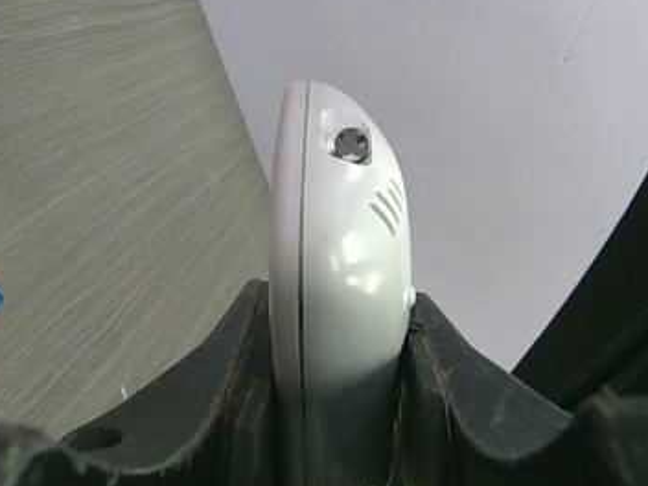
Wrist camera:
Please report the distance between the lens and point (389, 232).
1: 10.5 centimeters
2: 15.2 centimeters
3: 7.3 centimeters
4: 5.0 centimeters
1: 10.5 centimeters
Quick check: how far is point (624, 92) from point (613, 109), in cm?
1.8 centimeters
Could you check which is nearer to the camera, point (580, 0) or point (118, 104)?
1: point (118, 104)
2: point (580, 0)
1: point (118, 104)
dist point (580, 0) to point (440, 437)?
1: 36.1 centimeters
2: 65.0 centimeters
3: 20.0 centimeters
2: 65.0 centimeters
